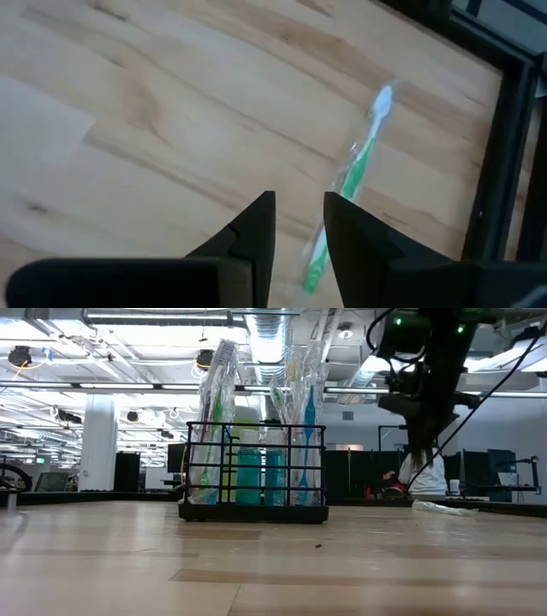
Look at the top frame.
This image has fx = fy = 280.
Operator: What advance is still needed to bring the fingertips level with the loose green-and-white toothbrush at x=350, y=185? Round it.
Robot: About 0.12 m
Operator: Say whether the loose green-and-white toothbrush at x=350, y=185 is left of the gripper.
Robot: No
